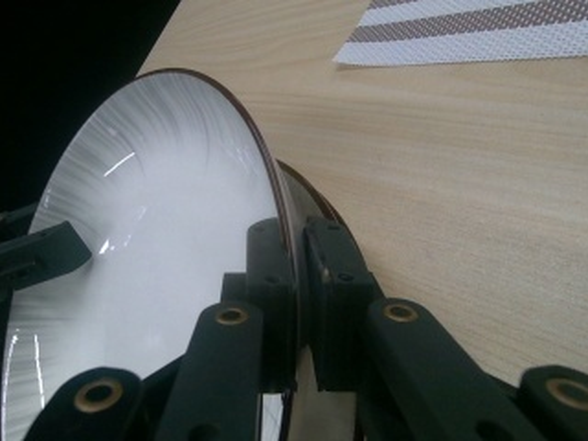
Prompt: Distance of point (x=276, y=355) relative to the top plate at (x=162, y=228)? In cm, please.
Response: 13.7cm.

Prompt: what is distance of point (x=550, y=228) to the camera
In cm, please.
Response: 12.5cm.

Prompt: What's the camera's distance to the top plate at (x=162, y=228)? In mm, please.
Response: 196mm.

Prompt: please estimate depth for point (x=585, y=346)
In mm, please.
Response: 109mm.

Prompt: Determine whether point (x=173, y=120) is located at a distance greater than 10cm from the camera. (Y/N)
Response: Y.

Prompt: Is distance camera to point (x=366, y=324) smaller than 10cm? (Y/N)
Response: Y.

